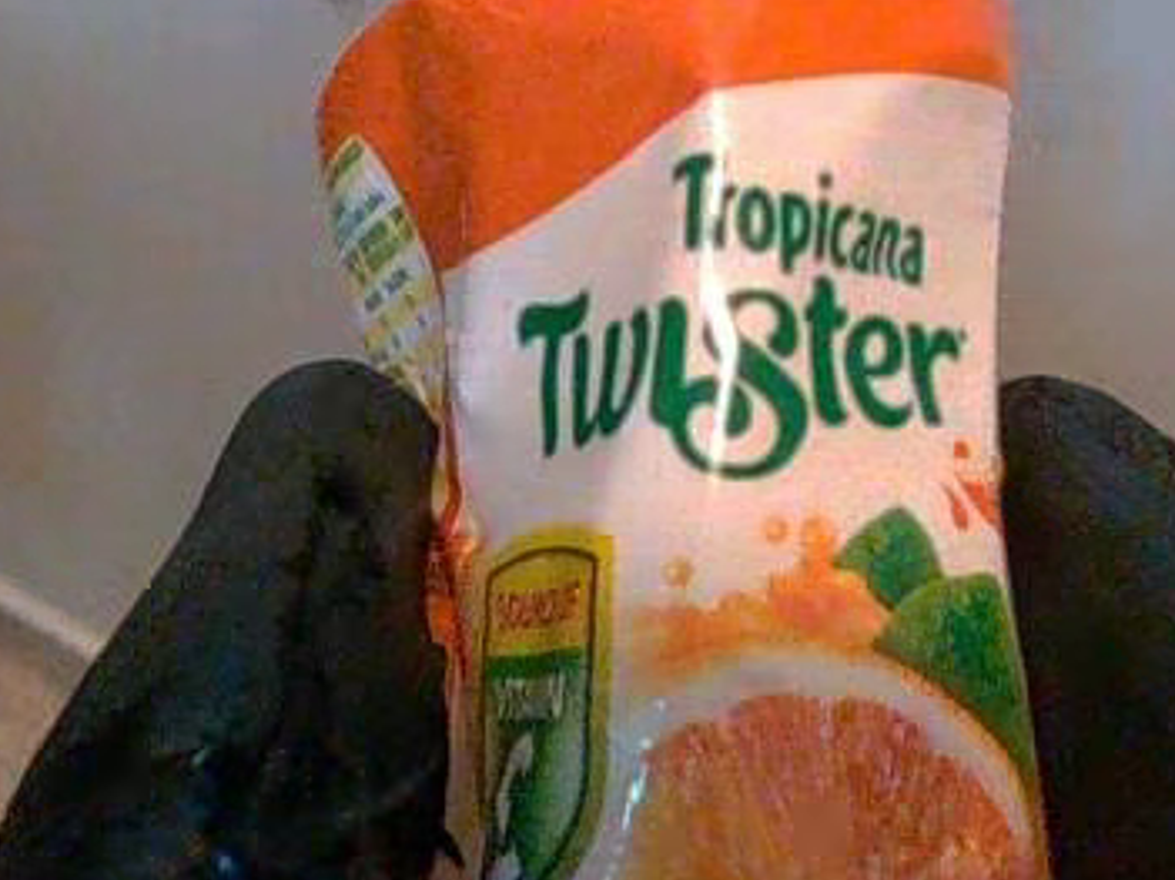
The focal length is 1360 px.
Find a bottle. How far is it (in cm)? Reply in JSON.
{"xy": [664, 112], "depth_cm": 7.7}
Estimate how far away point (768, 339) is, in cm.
7.4
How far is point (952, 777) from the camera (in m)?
0.068
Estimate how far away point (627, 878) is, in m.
0.066
